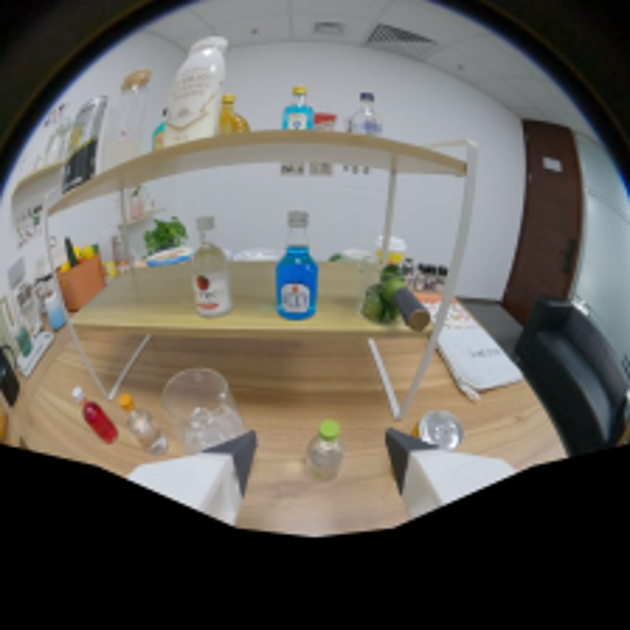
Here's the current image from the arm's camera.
the wooden table at 282,381 distance from lens (cm):
38
point 181,217/the blue bottle at 296,274 closer to camera:
blue bottle at 296,274
point-to-point distance the dark green bottle at 389,299–the red label at 209,277 (cm):
17
